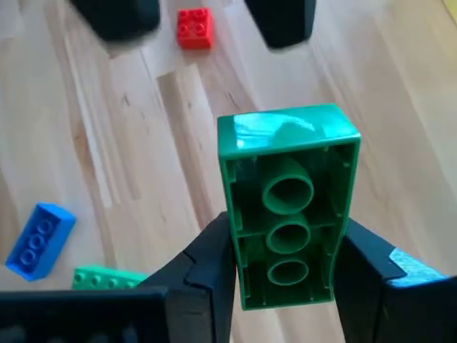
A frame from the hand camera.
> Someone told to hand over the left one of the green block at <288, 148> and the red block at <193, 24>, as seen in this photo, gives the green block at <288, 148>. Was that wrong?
yes
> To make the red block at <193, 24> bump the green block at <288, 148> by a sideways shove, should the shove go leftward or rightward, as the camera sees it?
rightward
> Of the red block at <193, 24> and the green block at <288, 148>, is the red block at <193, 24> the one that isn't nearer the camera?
yes
